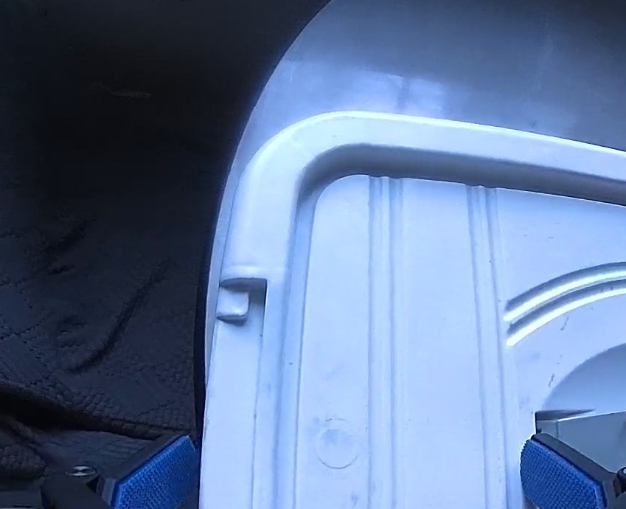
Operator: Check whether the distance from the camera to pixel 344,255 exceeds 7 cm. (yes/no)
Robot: Yes
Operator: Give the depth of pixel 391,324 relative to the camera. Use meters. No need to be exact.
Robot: Roughly 0.17 m from the viewpoint.
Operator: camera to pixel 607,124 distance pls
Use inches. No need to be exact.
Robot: About 19 in.
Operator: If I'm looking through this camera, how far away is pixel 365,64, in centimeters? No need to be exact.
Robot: 49 cm from the camera.
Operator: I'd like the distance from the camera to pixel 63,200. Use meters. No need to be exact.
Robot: Close to 0.71 m.
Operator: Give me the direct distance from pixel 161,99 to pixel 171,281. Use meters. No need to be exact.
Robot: Best guess: 0.31 m.
